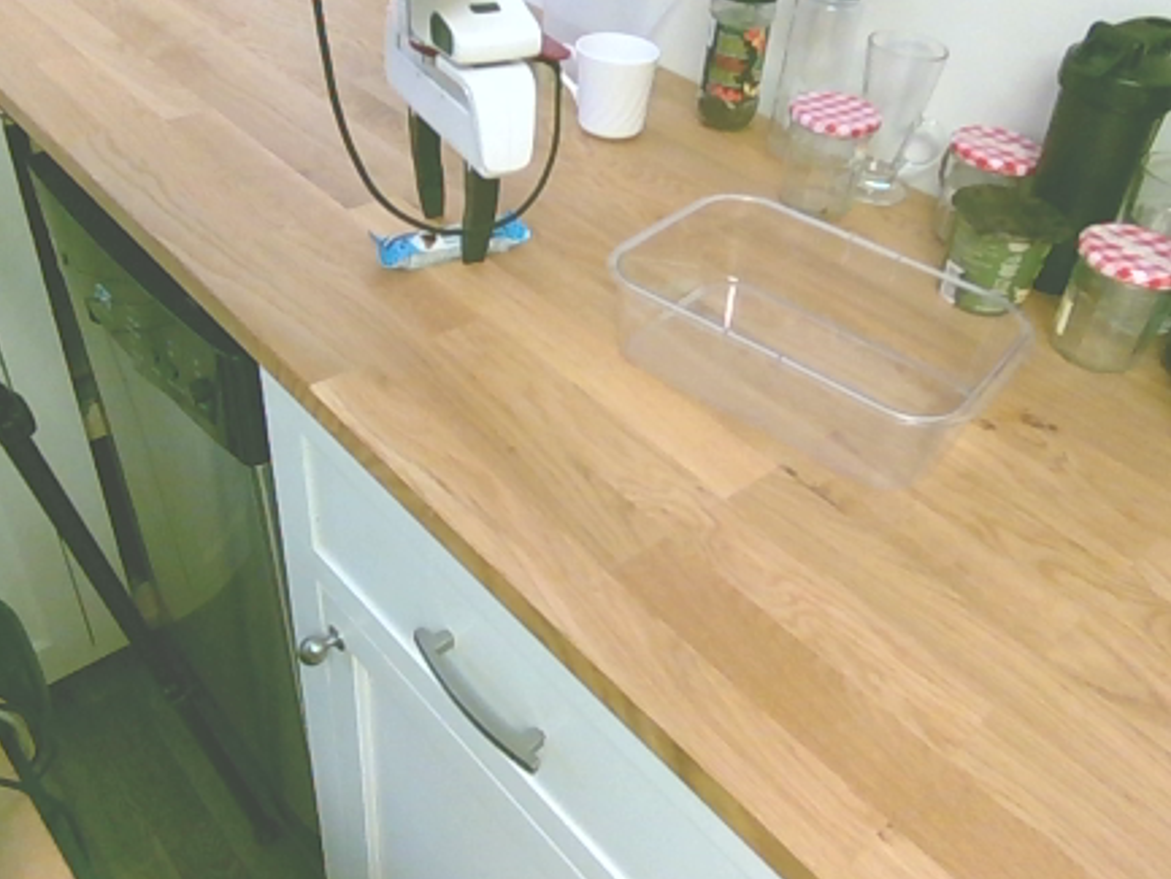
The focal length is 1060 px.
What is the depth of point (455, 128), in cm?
77.0
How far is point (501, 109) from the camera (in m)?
0.723
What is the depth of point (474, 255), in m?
0.840
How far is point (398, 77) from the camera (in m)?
0.847
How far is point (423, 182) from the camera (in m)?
0.881
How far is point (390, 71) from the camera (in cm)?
86.0
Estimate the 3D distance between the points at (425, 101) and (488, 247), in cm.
12.0
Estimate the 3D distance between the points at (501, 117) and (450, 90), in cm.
6.6
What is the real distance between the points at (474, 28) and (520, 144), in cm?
8.3
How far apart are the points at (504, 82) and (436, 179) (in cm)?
18.6
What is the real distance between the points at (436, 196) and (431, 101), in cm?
11.1
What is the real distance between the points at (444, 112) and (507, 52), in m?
0.089
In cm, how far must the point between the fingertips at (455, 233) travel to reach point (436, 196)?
4.3
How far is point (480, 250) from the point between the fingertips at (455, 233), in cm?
5.0
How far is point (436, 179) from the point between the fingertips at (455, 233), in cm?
5.1
